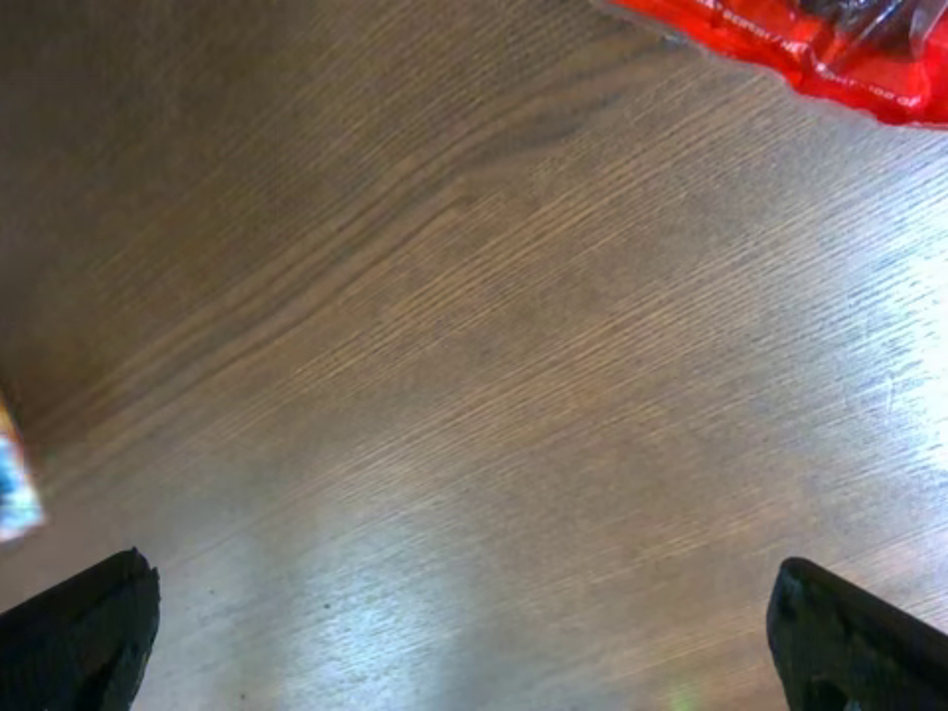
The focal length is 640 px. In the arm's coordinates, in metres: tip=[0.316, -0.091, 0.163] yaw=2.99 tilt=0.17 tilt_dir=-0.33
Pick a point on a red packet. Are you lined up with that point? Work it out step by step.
Red packet: at (862, 48)
Where the gripper would land: (537, 276)
Offset right in the image ≈ 0.075 m
Offset up in the image ≈ 0.077 m
Image right, in the arm's axes = (cos(yaw), sin(yaw)) = (cos(2.99), sin(2.99)) = (-0.989, 0.151)
Image up, in the arm's axes = (-sin(yaw), cos(yaw)) = (-0.151, -0.989)
Move = offset right · image right + offset up · image up = 0.075 · (-0.989, 0.151) + 0.077 · (-0.151, -0.989) = (-0.086, -0.065) m
Target = tip + move = (0.316, -0.091) + (-0.086, -0.065) = (0.230, -0.156) m
Distance to move = √((-0.086)² + (-0.065)²) = 0.108 m
Lined up (within 0.02 m)? 0.108 ≥ 0.02, so no
